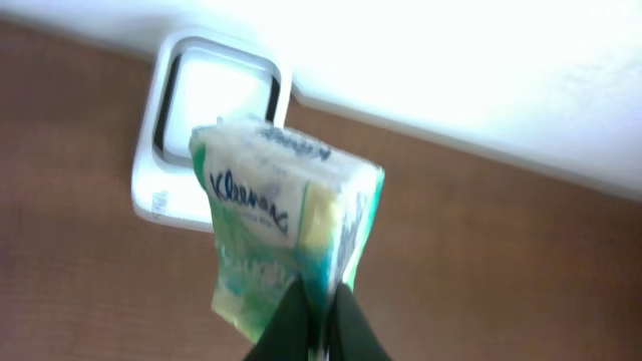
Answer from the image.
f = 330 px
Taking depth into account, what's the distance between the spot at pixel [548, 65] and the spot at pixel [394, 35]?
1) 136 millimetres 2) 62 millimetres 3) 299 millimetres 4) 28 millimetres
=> 1)
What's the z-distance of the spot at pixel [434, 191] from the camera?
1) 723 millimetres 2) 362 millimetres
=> 2)
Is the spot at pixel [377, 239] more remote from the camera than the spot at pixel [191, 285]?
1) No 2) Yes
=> 2)
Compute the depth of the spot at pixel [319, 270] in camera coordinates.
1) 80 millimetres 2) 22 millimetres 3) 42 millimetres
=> 1)
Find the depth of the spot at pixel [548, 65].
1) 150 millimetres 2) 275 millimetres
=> 2)
